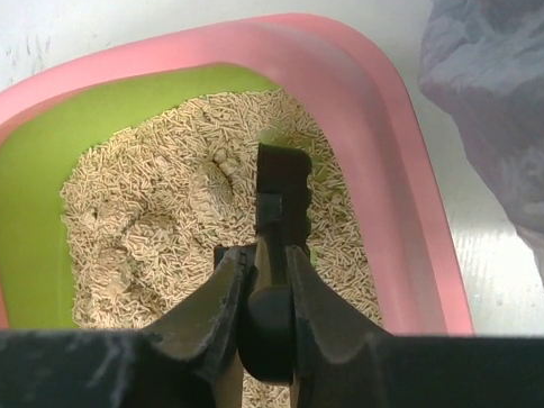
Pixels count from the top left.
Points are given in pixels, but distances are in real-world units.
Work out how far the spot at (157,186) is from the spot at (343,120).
7 inches

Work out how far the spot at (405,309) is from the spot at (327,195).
6 inches

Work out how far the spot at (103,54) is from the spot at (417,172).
6 inches

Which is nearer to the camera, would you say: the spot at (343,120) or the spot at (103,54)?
The spot at (343,120)

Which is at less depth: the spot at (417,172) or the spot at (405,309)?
The spot at (405,309)

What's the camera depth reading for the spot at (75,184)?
13 inches

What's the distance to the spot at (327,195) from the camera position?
12 inches

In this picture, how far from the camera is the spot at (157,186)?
12 inches

